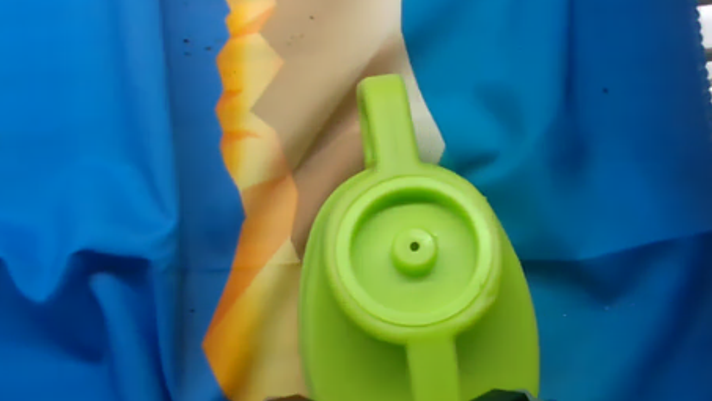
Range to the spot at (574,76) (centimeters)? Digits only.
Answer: 46
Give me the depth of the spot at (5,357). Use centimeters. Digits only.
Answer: 47
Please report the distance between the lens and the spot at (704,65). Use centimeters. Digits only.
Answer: 47
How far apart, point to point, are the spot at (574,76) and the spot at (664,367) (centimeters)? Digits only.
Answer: 20
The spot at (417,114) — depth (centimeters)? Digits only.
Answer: 47
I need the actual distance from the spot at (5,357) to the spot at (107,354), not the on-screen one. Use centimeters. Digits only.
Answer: 6
